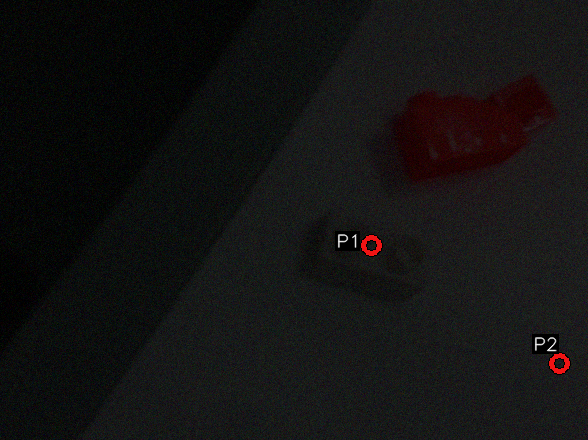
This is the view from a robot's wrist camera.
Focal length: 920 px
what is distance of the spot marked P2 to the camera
28 centimetres
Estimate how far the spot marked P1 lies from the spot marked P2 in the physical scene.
7 centimetres
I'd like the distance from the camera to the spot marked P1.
26 centimetres
